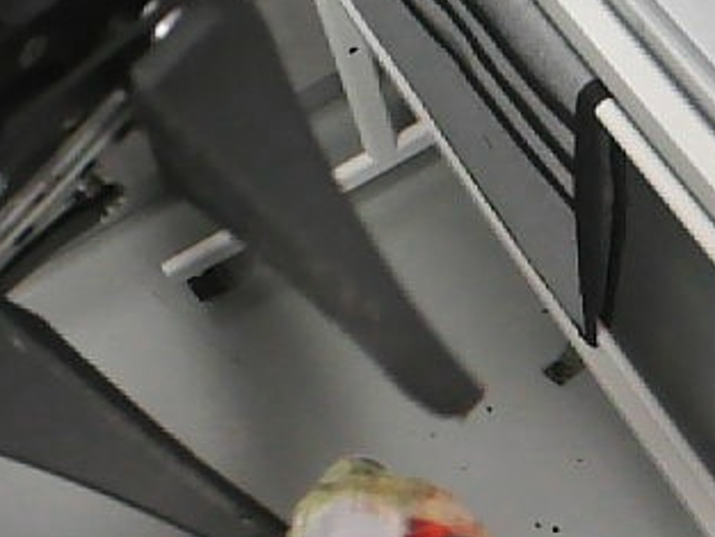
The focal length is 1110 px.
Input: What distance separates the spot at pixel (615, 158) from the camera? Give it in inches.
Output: 21.5 in.
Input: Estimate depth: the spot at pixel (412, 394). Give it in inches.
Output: 7.1 in.
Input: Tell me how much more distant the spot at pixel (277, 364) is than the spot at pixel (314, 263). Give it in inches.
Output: 45.0 in.
